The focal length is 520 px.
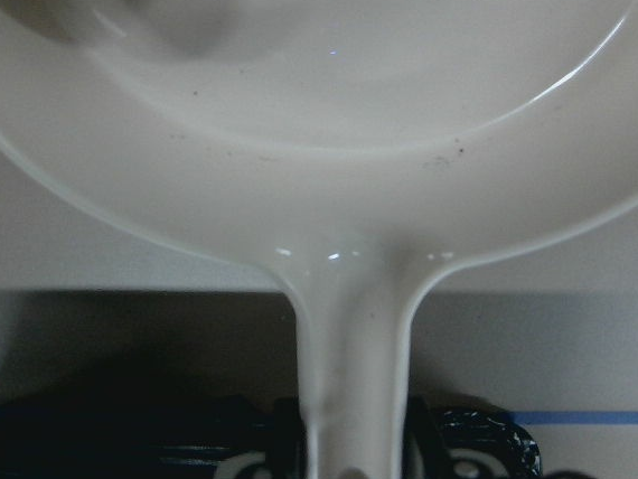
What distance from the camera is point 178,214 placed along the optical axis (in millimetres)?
153

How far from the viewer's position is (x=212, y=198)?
0.162 meters

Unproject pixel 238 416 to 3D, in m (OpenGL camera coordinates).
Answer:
(-0.042, -0.093, -0.271)

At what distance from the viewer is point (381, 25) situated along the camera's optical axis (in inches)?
6.62

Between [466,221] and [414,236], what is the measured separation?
14 mm

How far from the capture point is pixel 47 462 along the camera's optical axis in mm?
243

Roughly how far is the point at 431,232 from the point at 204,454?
0.579 ft

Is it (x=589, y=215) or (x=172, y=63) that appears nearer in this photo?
(x=589, y=215)

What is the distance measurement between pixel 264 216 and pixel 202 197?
0.028 meters

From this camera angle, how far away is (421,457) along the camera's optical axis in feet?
0.418

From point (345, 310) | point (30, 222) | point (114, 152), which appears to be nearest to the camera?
point (345, 310)

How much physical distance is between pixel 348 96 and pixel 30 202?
6.15 inches

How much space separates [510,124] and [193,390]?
8.17 inches

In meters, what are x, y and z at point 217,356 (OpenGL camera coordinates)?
(-0.053, -0.061, -0.272)

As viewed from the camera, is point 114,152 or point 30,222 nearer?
point 114,152

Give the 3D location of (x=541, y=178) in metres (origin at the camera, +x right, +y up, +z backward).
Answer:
(0.062, 0.017, -0.146)

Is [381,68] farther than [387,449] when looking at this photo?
Yes

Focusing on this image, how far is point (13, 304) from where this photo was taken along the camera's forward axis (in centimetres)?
25.8

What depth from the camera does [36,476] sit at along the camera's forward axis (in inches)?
9.32

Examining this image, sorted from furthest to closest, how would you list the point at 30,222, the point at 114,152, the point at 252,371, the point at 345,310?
the point at 252,371 → the point at 30,222 → the point at 114,152 → the point at 345,310

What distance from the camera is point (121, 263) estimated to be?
0.814 ft

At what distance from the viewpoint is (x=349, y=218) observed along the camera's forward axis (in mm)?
143

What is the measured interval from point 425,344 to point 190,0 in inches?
7.60
